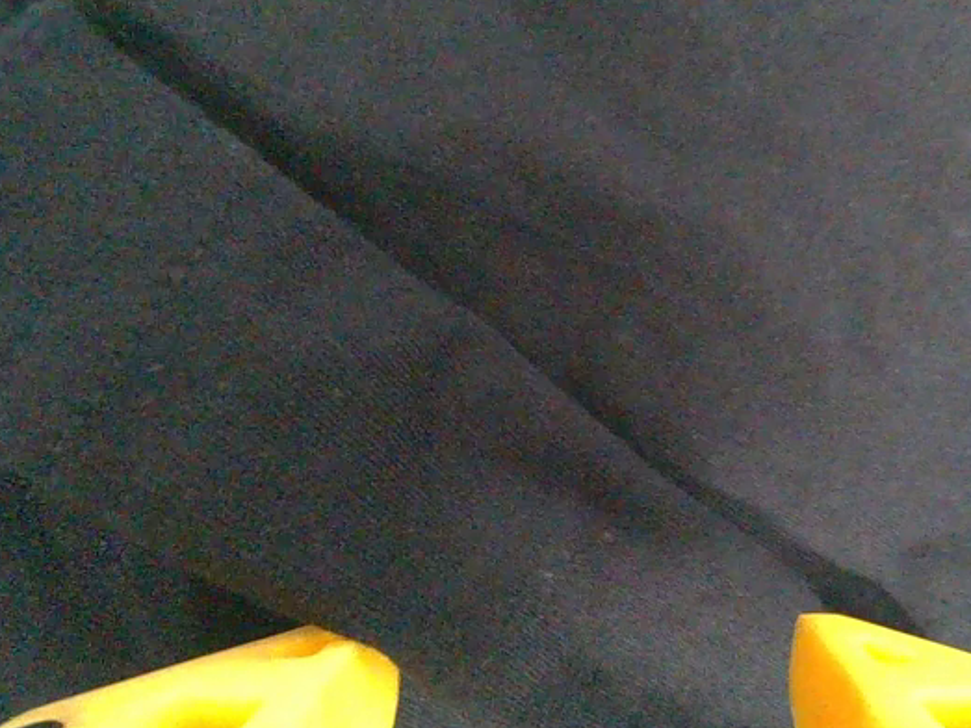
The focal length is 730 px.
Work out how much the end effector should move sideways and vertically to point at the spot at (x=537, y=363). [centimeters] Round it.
Move the gripper 1 centimetre to the left and 3 centimetres up.

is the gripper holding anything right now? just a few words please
nothing between the fingers

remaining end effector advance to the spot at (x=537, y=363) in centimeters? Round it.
Around 3 centimetres forward.

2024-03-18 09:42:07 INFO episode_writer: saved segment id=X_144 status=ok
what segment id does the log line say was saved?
the saved segment id is X_144.

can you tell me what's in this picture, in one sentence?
a close-up of dark, creased fabric with a long diagonal fold, and two gripper fingertips poking in at the bottom corners.

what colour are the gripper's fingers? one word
yellow

